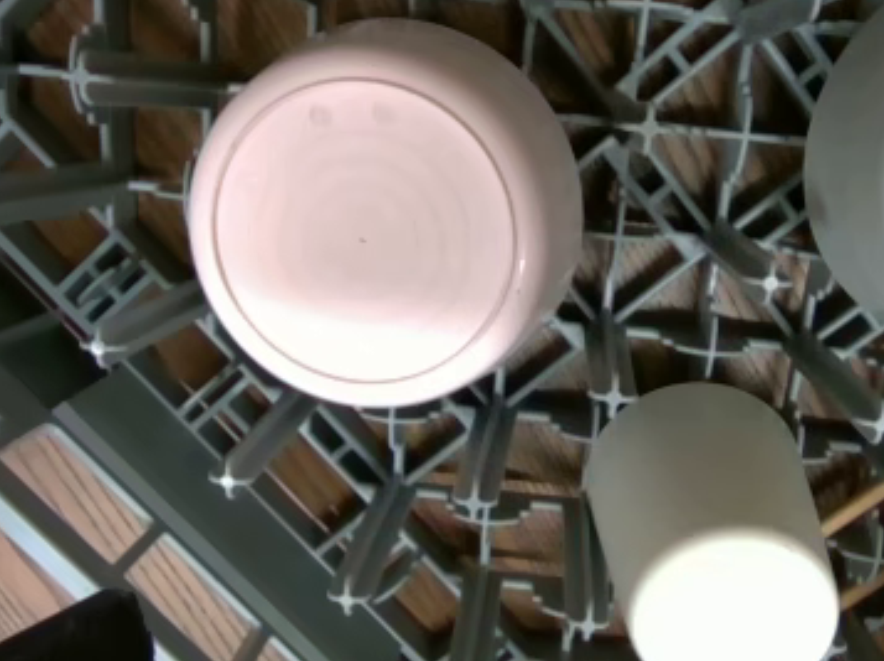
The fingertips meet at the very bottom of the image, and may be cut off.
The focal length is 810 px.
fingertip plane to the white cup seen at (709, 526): 0.098 metres
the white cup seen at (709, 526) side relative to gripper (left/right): right
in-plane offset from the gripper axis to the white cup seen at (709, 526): right by 0.046 metres, down by 0.061 metres
